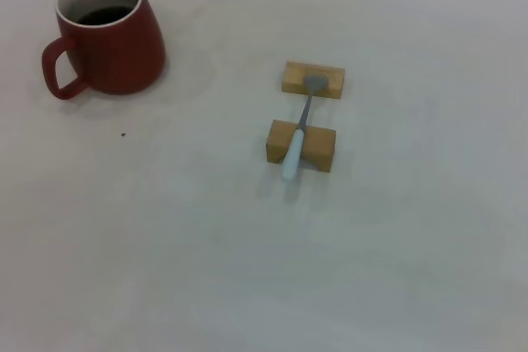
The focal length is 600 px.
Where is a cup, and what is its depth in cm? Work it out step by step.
Position in the image: (103, 48)
Opposite edges: (47, 46), (164, 46)
Size in the image = 164 − 47 = 117 px
Actual size ≈ 10.7 cm
Depth = focal length × actual size / size in the image = 600 × 10.7 / 117 = 54.9 cm
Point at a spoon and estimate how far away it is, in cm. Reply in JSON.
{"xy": [296, 151], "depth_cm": 53.3}
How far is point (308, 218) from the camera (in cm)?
53.6
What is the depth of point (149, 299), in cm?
49.4
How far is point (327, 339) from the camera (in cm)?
48.2
